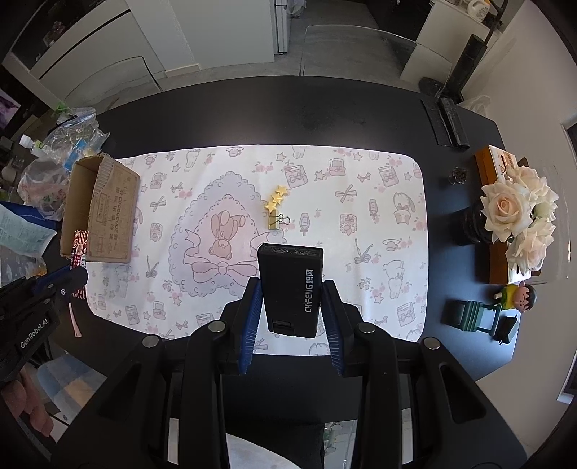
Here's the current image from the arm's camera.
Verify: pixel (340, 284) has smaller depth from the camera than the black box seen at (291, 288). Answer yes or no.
No
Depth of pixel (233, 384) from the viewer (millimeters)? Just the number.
348
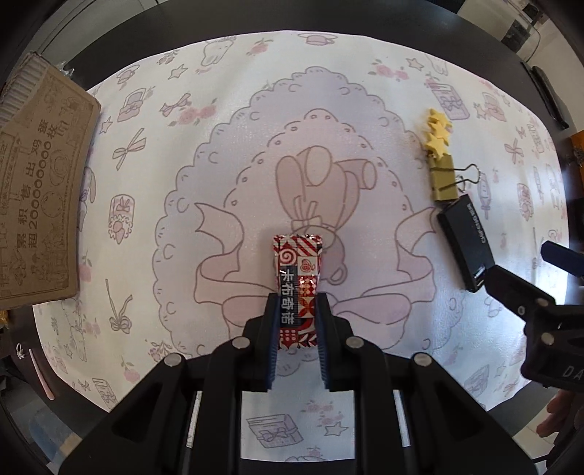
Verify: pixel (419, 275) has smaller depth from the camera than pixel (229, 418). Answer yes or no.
No
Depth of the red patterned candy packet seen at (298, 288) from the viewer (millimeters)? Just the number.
116
